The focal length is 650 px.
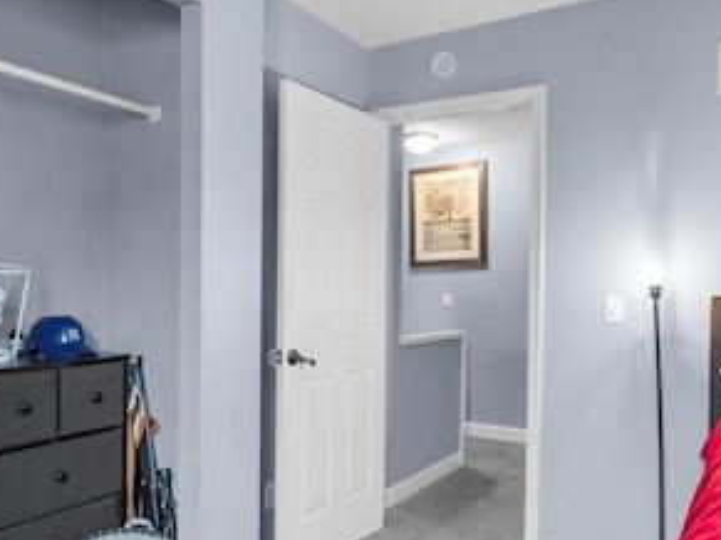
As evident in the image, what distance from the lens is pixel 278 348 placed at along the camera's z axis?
2792 millimetres

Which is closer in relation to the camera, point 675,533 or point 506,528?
point 675,533

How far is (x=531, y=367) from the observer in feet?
10.0

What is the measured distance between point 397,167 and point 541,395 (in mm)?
1622

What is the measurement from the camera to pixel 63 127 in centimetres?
262

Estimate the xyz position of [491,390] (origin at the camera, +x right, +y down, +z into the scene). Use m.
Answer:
(1.13, 1.04, 5.59)

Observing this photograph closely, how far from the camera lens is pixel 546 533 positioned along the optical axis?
9.69 ft

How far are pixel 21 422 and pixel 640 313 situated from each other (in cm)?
241

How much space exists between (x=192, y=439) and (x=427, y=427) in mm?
2303

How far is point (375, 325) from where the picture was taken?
3.33 m

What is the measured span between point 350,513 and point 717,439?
5.51ft

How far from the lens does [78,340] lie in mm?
2368

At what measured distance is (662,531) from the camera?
8.50ft

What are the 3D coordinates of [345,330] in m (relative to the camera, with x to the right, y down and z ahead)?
(-0.07, 0.29, 3.12)

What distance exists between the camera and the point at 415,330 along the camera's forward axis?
19.1 feet

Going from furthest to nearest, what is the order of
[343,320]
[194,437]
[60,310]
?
[343,320]
[60,310]
[194,437]

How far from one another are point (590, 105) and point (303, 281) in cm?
150

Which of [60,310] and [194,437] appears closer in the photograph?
[194,437]

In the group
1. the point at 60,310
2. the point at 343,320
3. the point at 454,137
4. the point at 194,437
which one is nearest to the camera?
the point at 194,437

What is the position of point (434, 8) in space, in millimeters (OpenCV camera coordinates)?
(348, -1223, 3085)

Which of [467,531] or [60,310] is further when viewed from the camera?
[467,531]

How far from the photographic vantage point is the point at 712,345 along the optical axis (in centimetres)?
260

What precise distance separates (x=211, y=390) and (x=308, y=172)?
115 centimetres
